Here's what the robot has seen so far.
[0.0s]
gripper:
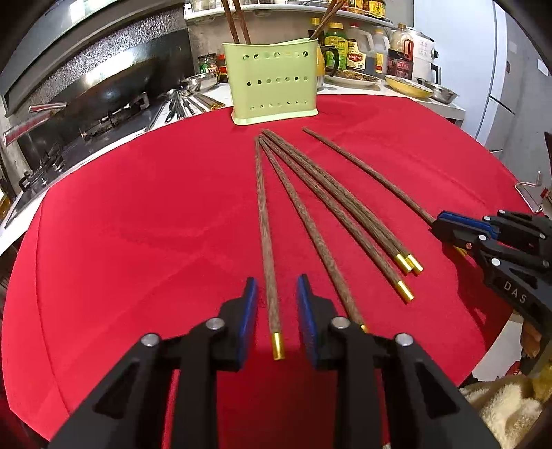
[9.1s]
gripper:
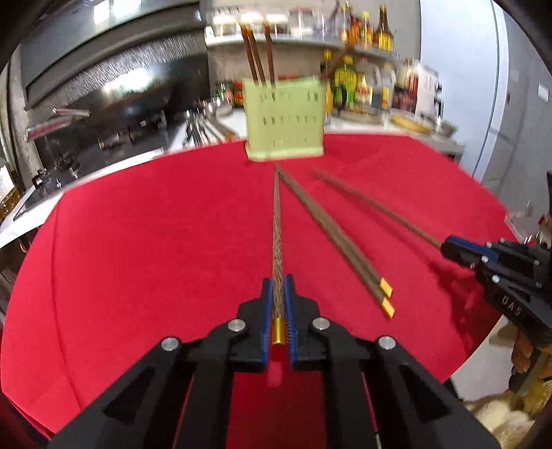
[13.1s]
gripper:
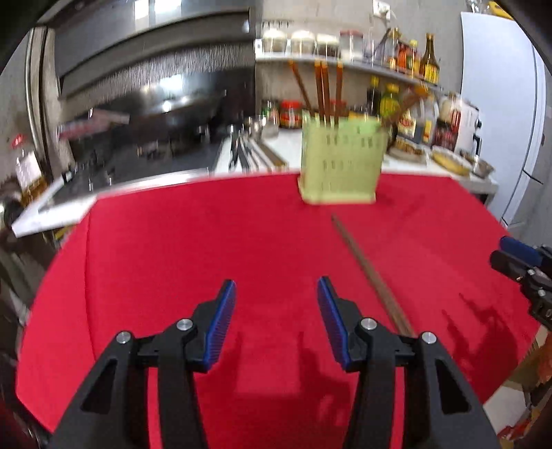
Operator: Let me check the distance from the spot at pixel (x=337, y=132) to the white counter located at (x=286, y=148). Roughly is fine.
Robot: 12 inches
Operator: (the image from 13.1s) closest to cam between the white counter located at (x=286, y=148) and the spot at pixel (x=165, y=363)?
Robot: The spot at pixel (x=165, y=363)
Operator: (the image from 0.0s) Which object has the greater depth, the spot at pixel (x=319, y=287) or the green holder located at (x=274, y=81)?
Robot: The green holder located at (x=274, y=81)
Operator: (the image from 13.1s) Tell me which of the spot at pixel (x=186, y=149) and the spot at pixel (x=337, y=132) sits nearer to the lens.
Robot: The spot at pixel (x=337, y=132)
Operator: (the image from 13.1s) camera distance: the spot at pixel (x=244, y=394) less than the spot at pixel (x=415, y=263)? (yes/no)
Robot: Yes
